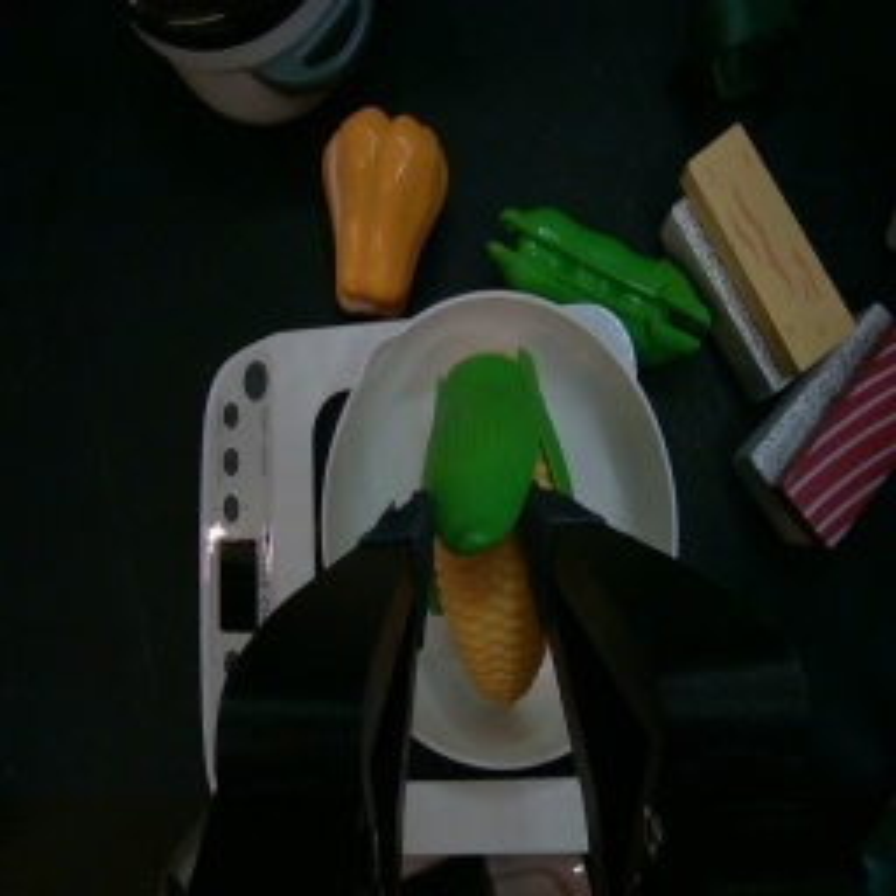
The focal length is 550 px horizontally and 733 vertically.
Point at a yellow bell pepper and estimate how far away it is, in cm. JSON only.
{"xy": [383, 180], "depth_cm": 22.7}
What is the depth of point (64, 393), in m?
0.280
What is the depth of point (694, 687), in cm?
7.1
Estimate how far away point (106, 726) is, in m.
0.259
